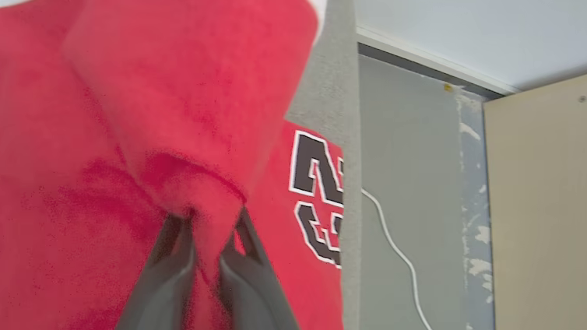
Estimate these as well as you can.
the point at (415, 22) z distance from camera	76.0 centimetres
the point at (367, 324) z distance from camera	81.5 centimetres
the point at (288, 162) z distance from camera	27.4 centimetres
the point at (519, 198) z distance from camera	105.4 centimetres
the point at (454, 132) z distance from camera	108.6 centimetres
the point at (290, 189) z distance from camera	27.1 centimetres
